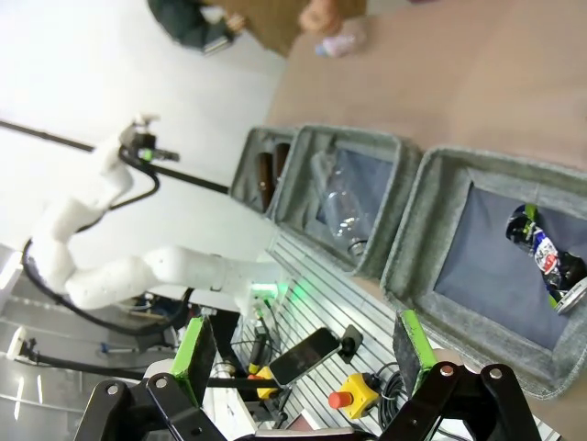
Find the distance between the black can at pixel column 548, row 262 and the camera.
10.8 inches
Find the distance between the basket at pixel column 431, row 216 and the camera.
17.0 inches
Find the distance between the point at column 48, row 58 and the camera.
39.4 inches
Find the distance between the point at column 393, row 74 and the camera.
24.2 inches
